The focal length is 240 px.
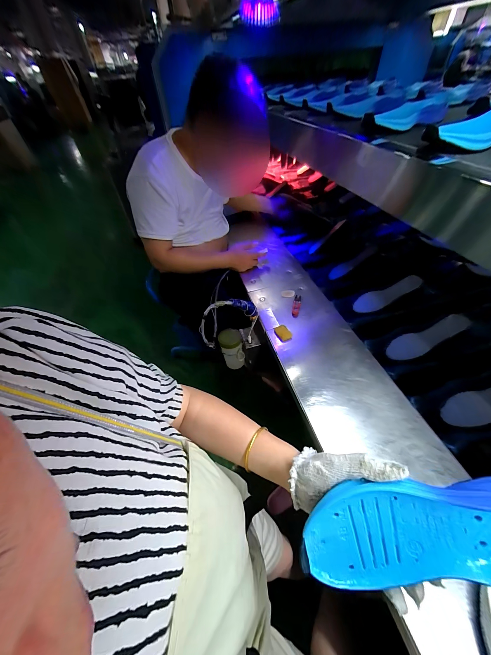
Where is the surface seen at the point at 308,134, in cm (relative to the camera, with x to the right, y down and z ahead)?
(19.8, -60.3, 74.8)

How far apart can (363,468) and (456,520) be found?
0.09 m

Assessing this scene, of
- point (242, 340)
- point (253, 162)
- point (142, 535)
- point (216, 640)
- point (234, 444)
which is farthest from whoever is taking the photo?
point (253, 162)

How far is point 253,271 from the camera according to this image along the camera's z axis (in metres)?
0.94

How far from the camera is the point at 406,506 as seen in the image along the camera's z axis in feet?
0.76

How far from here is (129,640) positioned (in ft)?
0.40

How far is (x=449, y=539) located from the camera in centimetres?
22.1

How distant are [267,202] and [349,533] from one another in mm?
1197

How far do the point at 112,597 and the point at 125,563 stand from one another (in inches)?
0.52

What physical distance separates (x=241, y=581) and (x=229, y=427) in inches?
5.84

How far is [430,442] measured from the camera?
49.5cm

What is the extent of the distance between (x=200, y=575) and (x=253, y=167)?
4.853 feet

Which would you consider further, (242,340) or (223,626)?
(242,340)

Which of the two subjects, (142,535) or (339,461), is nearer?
(142,535)

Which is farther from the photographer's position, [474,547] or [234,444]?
[234,444]

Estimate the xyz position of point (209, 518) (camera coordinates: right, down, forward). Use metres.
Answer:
(-0.033, 0.177, 0.223)

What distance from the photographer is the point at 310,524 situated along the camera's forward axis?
237 mm

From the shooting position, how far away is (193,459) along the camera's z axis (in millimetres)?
256

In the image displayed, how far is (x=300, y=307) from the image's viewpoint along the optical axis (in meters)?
0.79

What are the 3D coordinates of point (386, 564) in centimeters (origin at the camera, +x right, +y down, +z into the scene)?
(13.6, 22.9, 23.1)

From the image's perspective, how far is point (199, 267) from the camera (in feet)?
2.99

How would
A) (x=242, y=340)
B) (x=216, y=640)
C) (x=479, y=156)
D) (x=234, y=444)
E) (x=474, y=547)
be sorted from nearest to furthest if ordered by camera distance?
(x=216, y=640) < (x=474, y=547) < (x=234, y=444) < (x=479, y=156) < (x=242, y=340)

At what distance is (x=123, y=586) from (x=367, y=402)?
551 millimetres
